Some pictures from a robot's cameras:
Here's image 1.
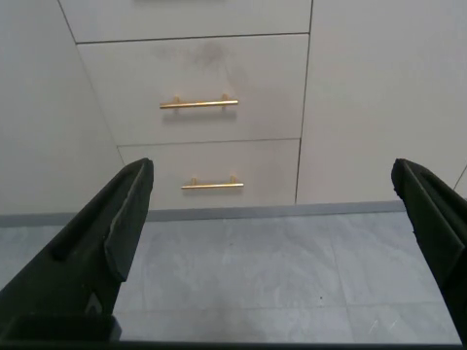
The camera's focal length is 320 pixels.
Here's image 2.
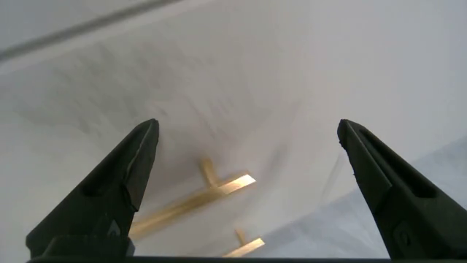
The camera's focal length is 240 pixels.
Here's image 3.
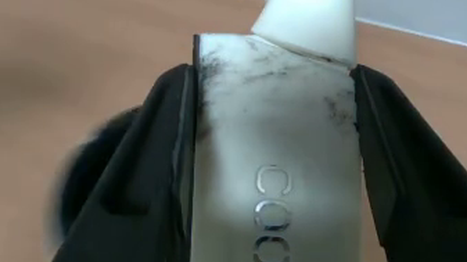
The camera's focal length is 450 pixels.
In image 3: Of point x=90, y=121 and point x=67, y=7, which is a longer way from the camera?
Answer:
point x=67, y=7
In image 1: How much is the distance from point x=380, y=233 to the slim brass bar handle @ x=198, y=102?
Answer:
57.5cm
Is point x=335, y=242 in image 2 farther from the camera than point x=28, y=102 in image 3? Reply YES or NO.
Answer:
NO
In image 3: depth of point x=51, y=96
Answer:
63.3cm
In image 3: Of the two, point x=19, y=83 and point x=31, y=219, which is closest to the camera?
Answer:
point x=31, y=219
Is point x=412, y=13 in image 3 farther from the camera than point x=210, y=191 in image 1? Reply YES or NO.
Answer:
NO
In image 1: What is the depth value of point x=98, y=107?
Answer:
62.1cm
